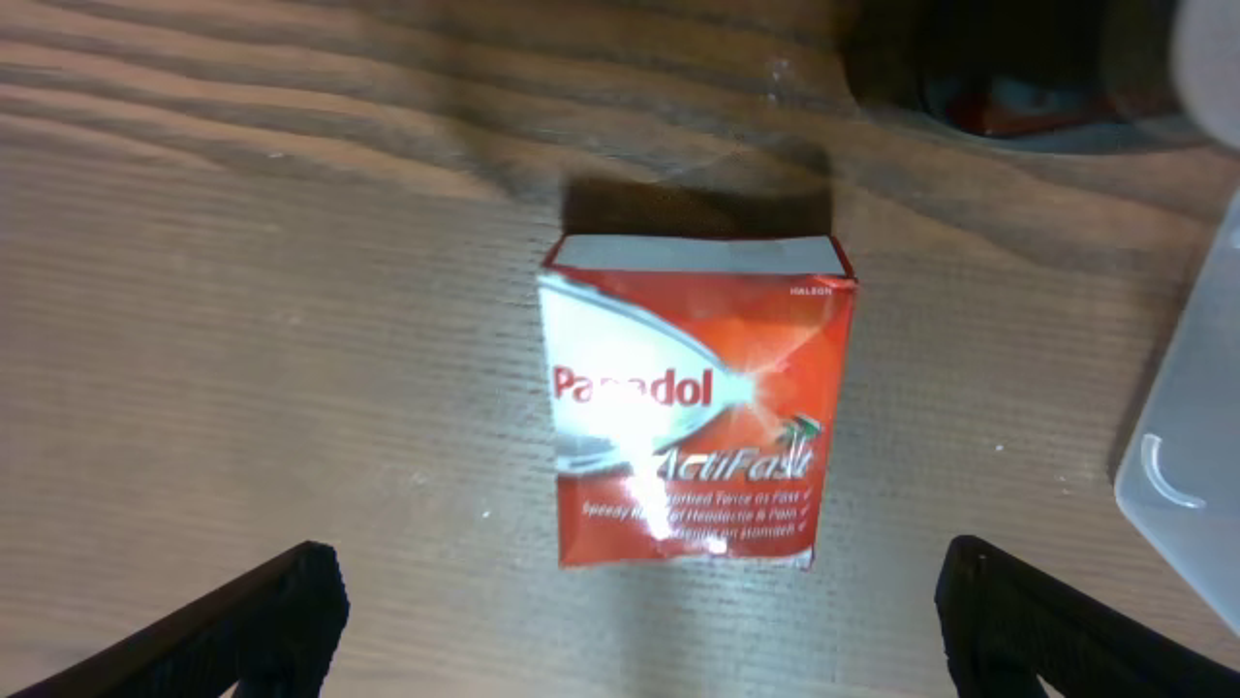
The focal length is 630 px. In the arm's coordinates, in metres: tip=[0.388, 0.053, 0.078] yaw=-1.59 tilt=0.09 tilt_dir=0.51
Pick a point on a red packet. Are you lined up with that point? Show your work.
Red packet: pixel (694, 326)
Going straight down, the gripper lands at: (632, 407)
Error right in the picture ≈ 0.014 m
Error up in the picture ≈ 0.019 m
Picture right, in the arm's axes = (cos(yaw), sin(yaw)) = (cos(-1.59), sin(-1.59)) = (-0.019, -1.000)
Picture up, in the arm's axes = (-sin(yaw), cos(yaw)) = (1.000, -0.019)
Move = error right * picture right + error up * picture up = 0.014 * (-0.019, -1.000) + 0.019 * (1.000, -0.019) = (0.019, -0.014) m
Target = tip + move = (0.388, 0.053) + (0.019, -0.014) = (0.407, 0.039) m
Distance to move = sqrt(0.019^2 + (-0.014)^2) = 0.024 m
Lined up (within 0.02 m)? 0.024 >= 0.02, so no
